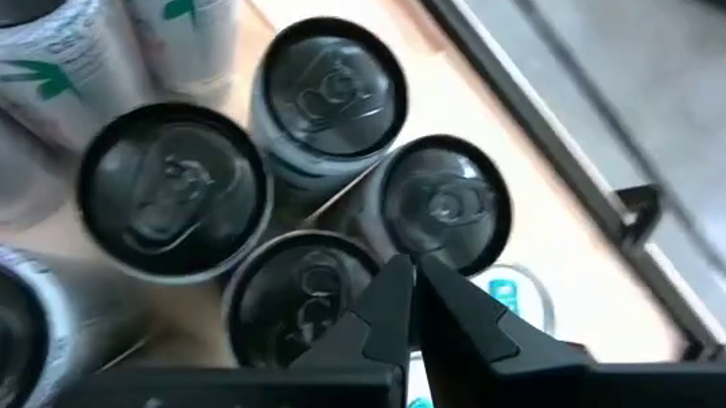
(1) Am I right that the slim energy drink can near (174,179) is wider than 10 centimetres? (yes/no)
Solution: No.
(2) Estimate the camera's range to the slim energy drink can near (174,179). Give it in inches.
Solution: Maybe 5.2 inches.
